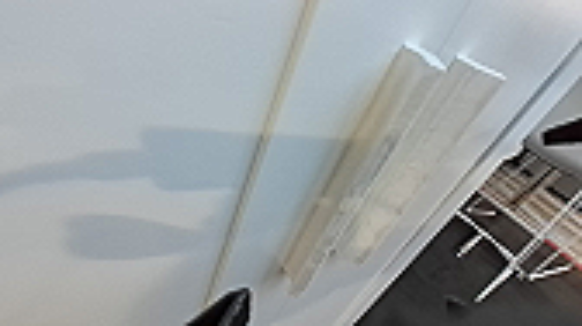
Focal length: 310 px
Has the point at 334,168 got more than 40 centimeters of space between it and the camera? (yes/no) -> no
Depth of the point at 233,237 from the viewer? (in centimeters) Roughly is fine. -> 22 centimeters
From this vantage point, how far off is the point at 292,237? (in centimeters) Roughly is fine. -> 26 centimeters
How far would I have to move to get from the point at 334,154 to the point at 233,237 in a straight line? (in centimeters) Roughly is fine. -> 9 centimeters
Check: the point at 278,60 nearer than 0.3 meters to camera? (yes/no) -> yes
